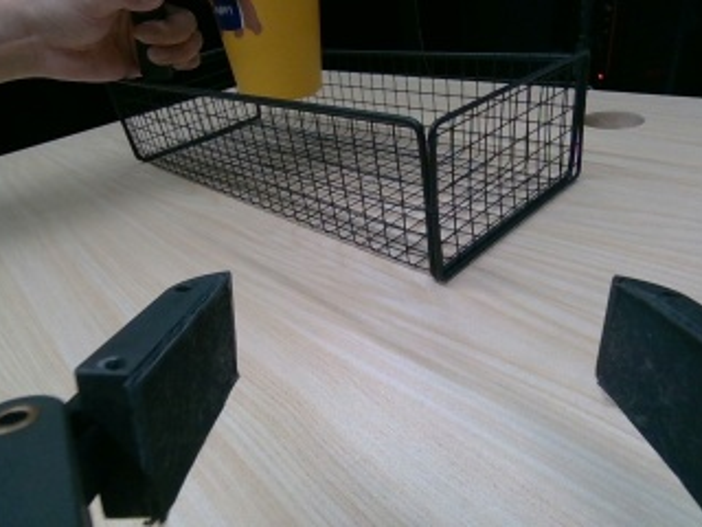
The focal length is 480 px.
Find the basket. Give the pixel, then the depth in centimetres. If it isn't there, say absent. 433,174, 19.7 centimeters
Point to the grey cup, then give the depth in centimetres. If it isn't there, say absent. absent
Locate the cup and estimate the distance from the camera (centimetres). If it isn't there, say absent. 279,51, 30.4 centimeters
